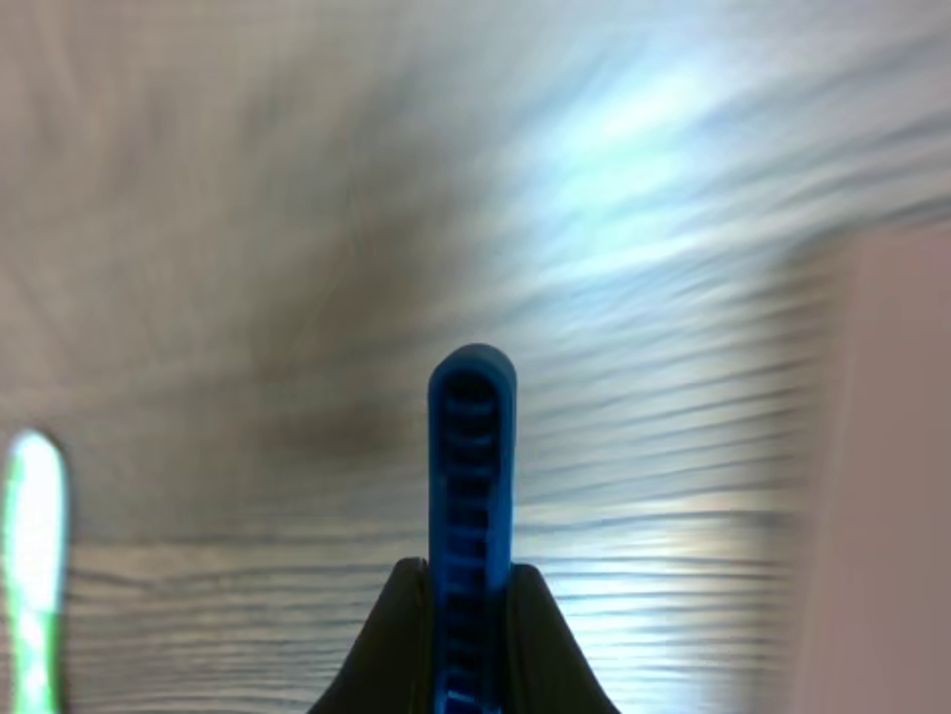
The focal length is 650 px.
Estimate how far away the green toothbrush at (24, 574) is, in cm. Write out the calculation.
Real size ~ 1.8 cm
Opposite edges: (4, 574), (62, 574)
Size in the image = 62 - 4 = 58 px
Depth = focal length * real size / size in the image = 650 * 1.8 / 58 = 20.2 cm
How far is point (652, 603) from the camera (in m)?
0.20
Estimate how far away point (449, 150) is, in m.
0.18
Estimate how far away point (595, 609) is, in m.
0.20
